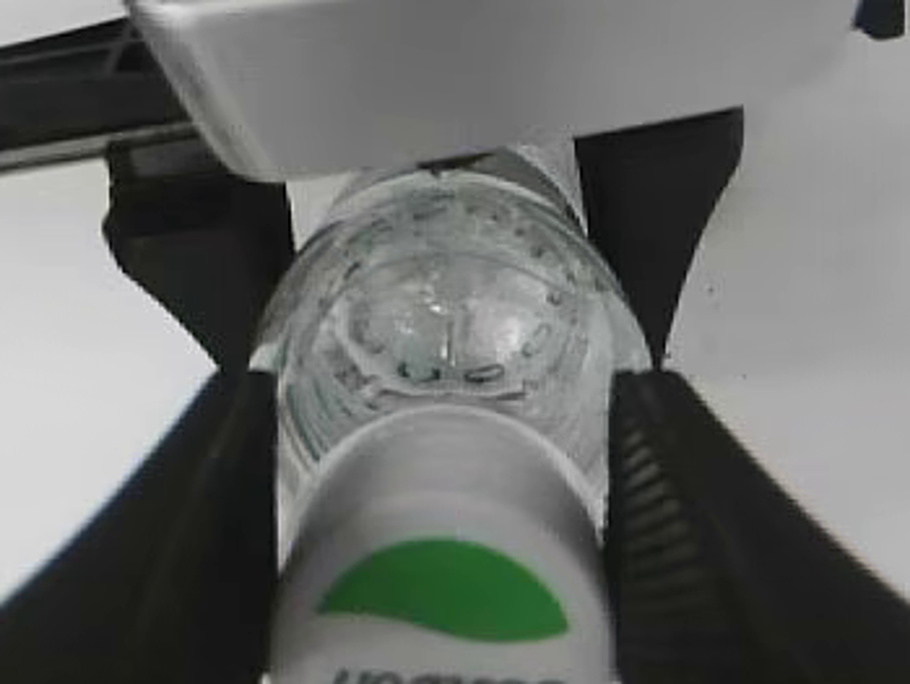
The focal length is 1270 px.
Operator: my fingertips and the white cap at pixel <435, 654>, less than 3 centimeters apart? Answer yes or no.
Robot: yes
